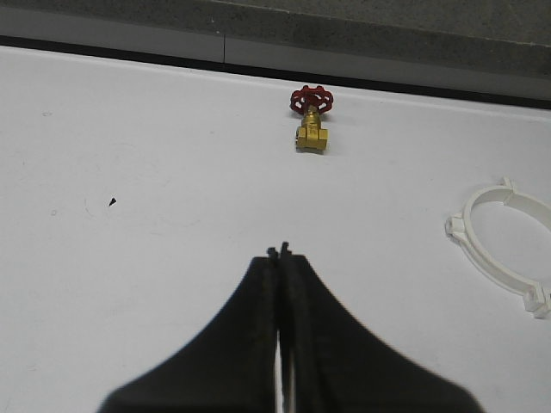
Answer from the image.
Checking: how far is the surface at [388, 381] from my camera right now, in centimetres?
6.3
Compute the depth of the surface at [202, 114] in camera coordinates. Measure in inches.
20.1
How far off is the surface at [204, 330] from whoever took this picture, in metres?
0.081
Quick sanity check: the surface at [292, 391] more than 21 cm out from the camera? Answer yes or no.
No.
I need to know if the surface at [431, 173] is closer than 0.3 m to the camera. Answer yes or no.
No.
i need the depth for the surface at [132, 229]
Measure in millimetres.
397
